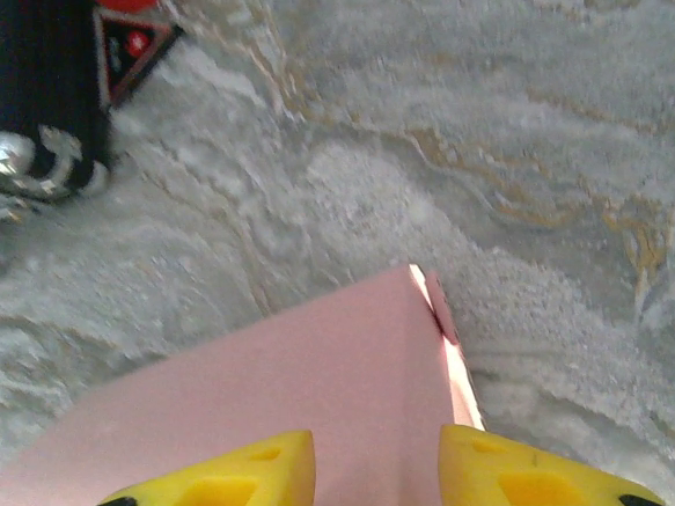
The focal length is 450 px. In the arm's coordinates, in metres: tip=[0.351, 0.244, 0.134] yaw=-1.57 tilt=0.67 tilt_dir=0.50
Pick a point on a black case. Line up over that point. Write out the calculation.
Black case: at (54, 124)
Where the gripper would land: (467, 388)
Error right in the image ≈ -0.206 m
Error up in the image ≈ 0.140 m
Image right, in the arm's axes = (cos(yaw), sin(yaw)) = (cos(-1.57), sin(-1.57)) = (0.001, -1.000)
Image up, in the arm's axes = (-sin(yaw), cos(yaw)) = (1.000, 0.001)
Move = error right × image right + error up × image up = -0.206 × (0.001, -1.000) + 0.140 × (1.000, 0.001) = (0.140, 0.206) m
Target = tip + move = (0.351, 0.244) + (0.140, 0.206) = (0.491, 0.450) m
Distance to move = √(0.140² + 0.206²) = 0.249 m
Already lined up (within 0.02 m)? 0.249 ≥ 0.02, so no
